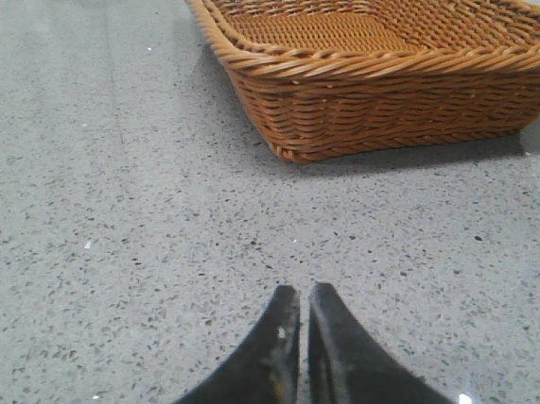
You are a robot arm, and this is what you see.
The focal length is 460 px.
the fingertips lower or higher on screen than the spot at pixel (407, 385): Higher.
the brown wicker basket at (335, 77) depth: 20.4 cm.
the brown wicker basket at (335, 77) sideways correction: Right by 1.6 cm.
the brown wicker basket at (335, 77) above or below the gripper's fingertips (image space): Above.
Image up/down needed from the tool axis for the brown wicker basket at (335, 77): Up.
